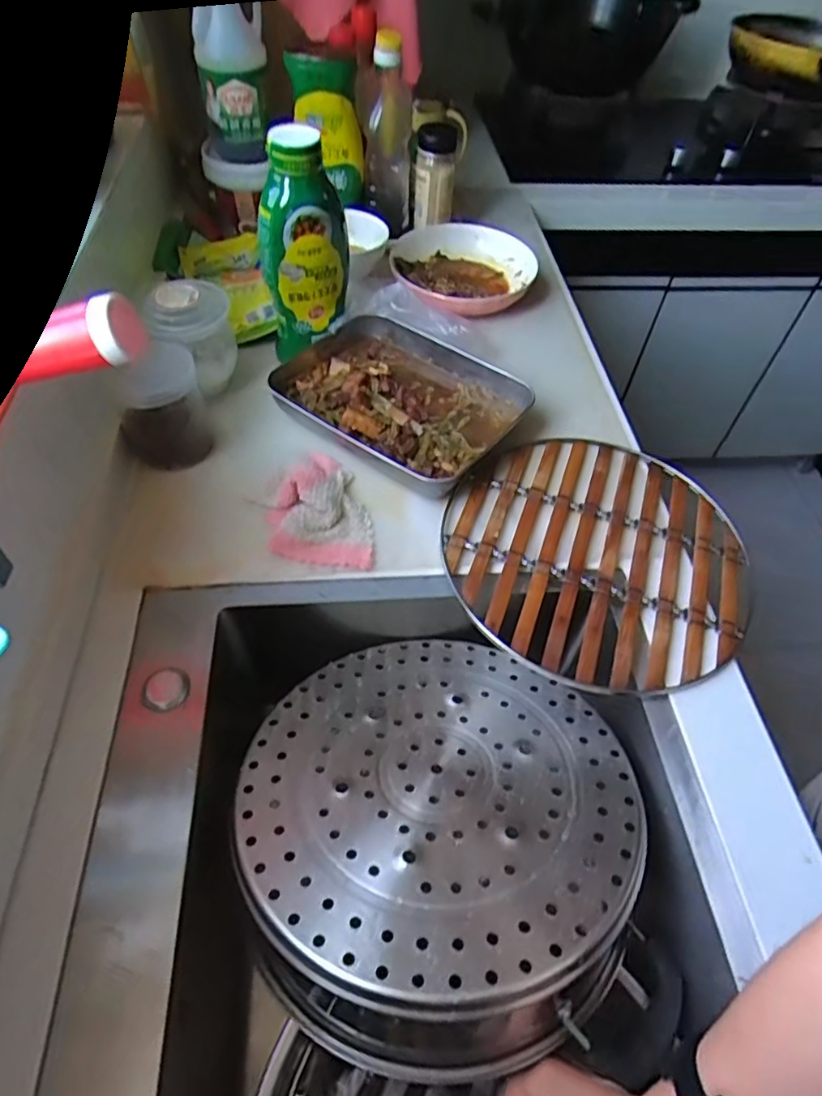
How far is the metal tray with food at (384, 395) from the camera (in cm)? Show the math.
Edges: (315, 342), (494, 449)
Physical span ≈ 24.0 cm
Apparent span = sqrt((494 - 315)^2 + (449 - 342)^2) = 209 px
Focal length ≈ 610 px
Distance from the camera = focal length * physical span / apparent span = 610 * 24.0 / 209 = 70.0 cm
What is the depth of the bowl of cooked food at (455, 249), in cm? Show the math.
Edges: (391, 245), (531, 287)
Physical span ≈ 20.9 cm
Apparent span = sqrt((531 - 391)^2 + (287 - 245)^2) = 146 px
Distance from the camera = focal length * physical span / apparent span = 610 * 20.9 / 146 = 87.3 cm
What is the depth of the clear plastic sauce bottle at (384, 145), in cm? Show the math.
Edges: (391, 28), (391, 233)
Physical span ≈ 28.9 cm
Apparent span = 233 - 28 = 205 px
Distance from the camera = focal length * physical span / apparent span = 610 * 28.9 / 205 = 86.0 cm
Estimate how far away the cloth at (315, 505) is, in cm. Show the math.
Edges: (321, 454), (321, 567)
Physical span ≈ 11.2 cm
Apparent span = 567 - 454 = 113 px
Distance from the camera = focal length * physical span / apparent span = 610 * 11.2 / 113 = 60.5 cm
